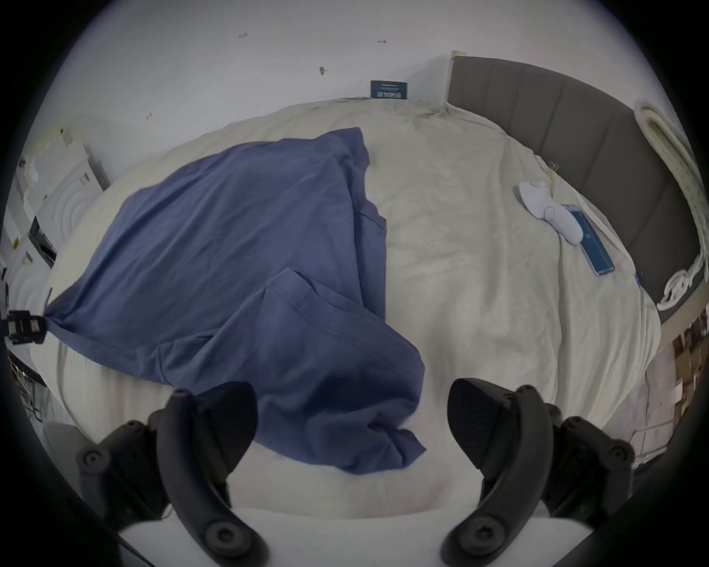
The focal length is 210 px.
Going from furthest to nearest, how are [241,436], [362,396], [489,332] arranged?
[489,332], [362,396], [241,436]

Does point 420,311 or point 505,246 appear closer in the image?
point 420,311

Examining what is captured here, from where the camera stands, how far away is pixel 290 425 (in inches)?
4.24

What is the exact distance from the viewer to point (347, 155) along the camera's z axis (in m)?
0.26

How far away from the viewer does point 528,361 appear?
0.421ft

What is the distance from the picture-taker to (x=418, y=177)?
10.50 inches

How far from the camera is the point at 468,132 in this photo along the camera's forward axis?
40.5 centimetres

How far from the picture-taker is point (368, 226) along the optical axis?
0.20 metres

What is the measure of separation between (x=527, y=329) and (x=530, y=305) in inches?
1.11

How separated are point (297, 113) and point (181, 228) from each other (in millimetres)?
615

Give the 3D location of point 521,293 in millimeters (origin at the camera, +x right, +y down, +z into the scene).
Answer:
(163, 9, 163)

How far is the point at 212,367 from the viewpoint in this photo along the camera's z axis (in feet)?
0.40

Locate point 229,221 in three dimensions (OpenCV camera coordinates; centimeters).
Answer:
(-15.7, -7.8, 22.4)

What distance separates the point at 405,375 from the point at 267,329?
0.317ft

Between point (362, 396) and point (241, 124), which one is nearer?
point (362, 396)

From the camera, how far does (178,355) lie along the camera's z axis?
0.420 ft

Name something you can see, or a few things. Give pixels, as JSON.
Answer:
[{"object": "phone", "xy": [593, 246]}]

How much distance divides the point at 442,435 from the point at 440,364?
0.05 metres
